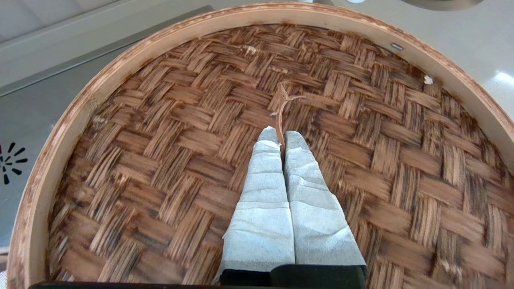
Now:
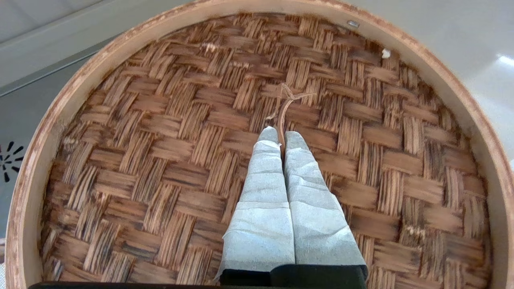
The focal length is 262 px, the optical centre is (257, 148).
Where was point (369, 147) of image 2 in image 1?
[405, 169]
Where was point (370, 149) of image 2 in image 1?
[407, 172]
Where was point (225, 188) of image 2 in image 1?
hidden
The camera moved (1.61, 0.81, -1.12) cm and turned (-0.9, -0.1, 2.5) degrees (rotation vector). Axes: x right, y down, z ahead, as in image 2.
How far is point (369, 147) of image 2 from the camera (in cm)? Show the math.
Same point in image 1: (405, 169)
Lens distortion: small
Without the rotation = (405, 169) rotated by (0.9, 0.1, -2.5) degrees = (406, 158)
Shift in x = 406 - 369 = 37 px
Pixels from centre = 406 - 257 = 149 px
Depth = (focal length * move right - pixels from centre * move ahead) / shift = (262 * 1.61 - 149 * (-1.12)) / 37 = (421.82 - (-166.88)) / 37 = 588.7 / 37 = 15.9 cm
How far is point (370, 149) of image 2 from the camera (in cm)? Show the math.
Same point in image 1: (407, 172)
Lens distortion: small
Without the rotation = (407, 172) rotated by (0.9, 0.1, -2.5) degrees = (408, 161)
Shift in x = 408 - 370 = 38 px
Pixels from centre = 408 - 257 = 151 px
Depth = (focal length * move right - pixels from centre * move ahead) / shift = (262 * 1.61 - 151 * (-1.12)) / 38 = (421.82 - (-169.12)) / 38 = 590.94 / 38 = 15.6 cm
